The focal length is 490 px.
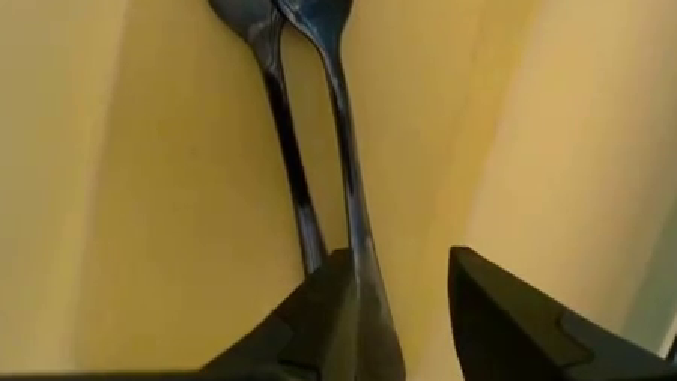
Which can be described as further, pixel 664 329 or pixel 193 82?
pixel 664 329

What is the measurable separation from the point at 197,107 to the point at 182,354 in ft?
0.234

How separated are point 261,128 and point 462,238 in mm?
76

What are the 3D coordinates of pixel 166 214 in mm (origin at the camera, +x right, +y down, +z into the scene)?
(-46, 6, 131)

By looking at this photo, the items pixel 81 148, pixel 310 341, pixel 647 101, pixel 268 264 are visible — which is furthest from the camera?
pixel 647 101

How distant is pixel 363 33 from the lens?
0.135 metres

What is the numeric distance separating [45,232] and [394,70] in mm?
102

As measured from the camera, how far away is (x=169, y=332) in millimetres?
139

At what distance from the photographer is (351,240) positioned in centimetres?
14.2

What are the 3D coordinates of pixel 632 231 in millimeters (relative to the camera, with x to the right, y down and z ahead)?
(112, 15, 182)

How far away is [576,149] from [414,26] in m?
0.074

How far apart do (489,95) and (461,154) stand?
0.79 inches

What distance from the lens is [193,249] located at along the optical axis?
135mm

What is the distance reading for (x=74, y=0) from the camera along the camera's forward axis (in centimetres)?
11.3

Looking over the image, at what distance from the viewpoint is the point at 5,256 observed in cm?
12.1

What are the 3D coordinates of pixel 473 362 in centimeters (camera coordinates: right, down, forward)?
(2.4, 3.0, 8.5)

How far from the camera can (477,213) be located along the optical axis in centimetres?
16.1

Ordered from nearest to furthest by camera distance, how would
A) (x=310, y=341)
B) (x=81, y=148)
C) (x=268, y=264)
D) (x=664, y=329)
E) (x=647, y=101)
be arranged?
(x=310, y=341), (x=81, y=148), (x=268, y=264), (x=647, y=101), (x=664, y=329)

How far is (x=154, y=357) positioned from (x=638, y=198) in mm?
176

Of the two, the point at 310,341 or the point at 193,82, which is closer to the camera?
the point at 310,341

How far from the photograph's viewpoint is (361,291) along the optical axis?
0.145 m

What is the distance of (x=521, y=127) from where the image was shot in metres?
0.158
